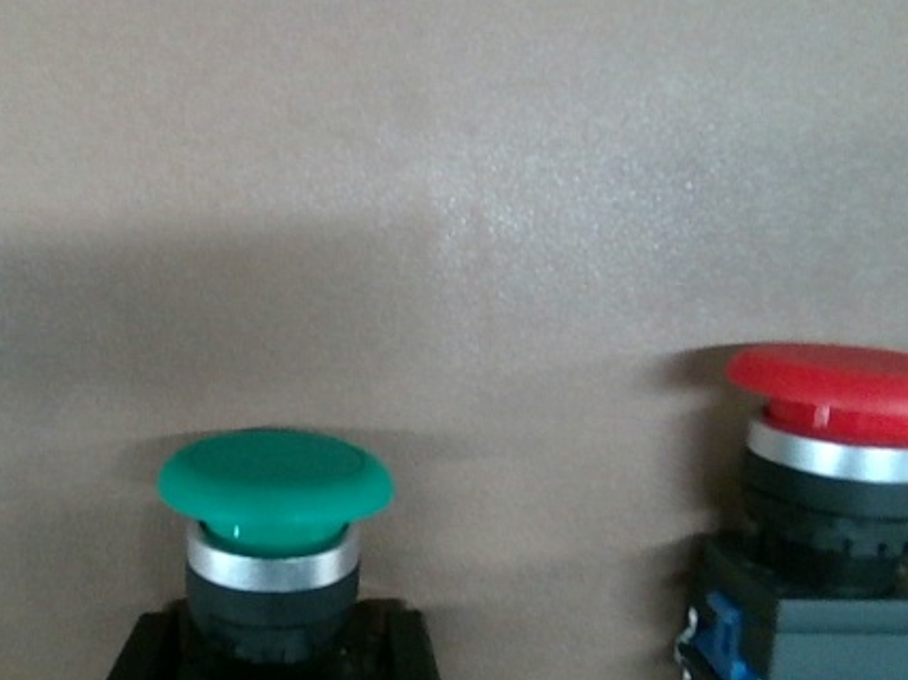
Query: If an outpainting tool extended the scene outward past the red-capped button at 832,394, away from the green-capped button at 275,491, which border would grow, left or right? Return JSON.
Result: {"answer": "right"}
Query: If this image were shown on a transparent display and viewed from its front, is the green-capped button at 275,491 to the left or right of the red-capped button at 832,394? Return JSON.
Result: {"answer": "left"}
